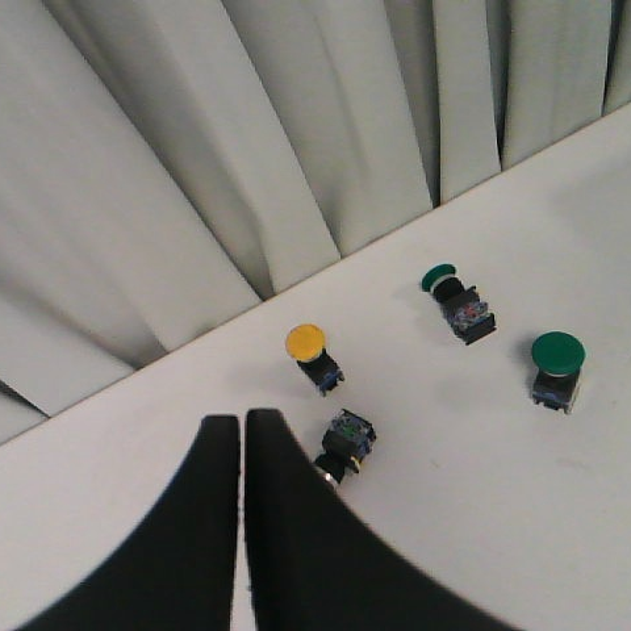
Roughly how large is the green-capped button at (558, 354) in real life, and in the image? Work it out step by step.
True span ≈ 3.7 cm
Edge pixels: (558, 331), (558, 375)
Span in pixels = 375 - 331 = 44 px
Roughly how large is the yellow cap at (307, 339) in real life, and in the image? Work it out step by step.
True span ≈ 3.6 cm
Edge pixels: (291, 356), (318, 329)
Span in pixels = √((318 - 291)² + (356 - 329)²) = 38 px
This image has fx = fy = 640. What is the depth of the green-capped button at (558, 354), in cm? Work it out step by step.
Distance from the camera = focal length · true span / span in pixels = 640 · 3.7 / 44 = 53.8 cm
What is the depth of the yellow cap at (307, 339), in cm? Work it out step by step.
Distance from the camera = focal length · true span / span in pixels = 640 · 3.6 / 38 = 60.6 cm
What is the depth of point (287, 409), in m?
0.663
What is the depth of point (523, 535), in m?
0.519
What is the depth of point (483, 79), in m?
0.612
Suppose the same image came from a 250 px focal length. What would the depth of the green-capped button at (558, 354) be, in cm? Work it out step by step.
Distance from the camera = focal length · true span / span in pixels = 250 · 3.7 / 44 = 21.0 cm
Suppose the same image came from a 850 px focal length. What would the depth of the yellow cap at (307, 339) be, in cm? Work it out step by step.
Distance from the camera = focal length · true span / span in pixels = 850 · 3.6 / 38 = 80.5 cm
